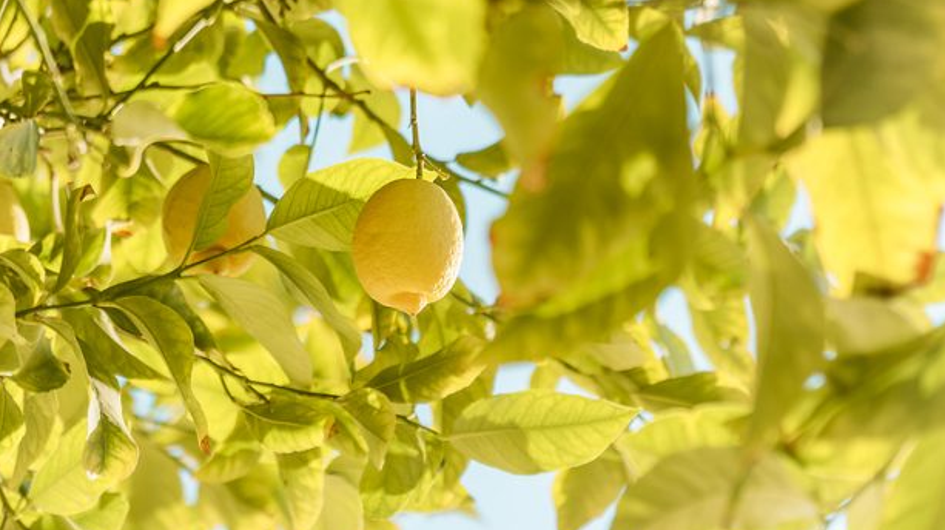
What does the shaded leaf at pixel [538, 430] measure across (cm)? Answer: Approx. 4.7 cm
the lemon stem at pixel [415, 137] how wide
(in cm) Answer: Approx. 0.3 cm
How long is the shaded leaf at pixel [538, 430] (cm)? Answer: Approx. 10.4 cm
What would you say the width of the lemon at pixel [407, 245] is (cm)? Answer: Approx. 5.9 cm
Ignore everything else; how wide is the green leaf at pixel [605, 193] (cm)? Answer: Approx. 5.5 cm
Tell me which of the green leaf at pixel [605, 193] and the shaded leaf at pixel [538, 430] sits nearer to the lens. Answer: The green leaf
